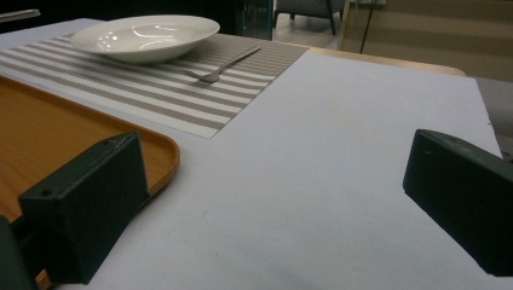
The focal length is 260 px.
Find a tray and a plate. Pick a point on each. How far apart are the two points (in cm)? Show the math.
Tray: pixel (50, 127), depth: about 24.1 cm
Plate: pixel (144, 39), depth: about 45.2 cm
Difference across the image: about 16.7 cm
Depth difference = 45.2 - 24.1 = 21.1 cm
Straight-line distance = sqrt(difference across the image^2 + depth difference^2) = sqrt(16.7^2 + 21.1^2) = 26.9 cm
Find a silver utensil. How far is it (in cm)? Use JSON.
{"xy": [211, 77], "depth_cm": 33.8}
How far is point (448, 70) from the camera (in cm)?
41.2
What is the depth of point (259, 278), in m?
0.134
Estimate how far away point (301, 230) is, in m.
0.157
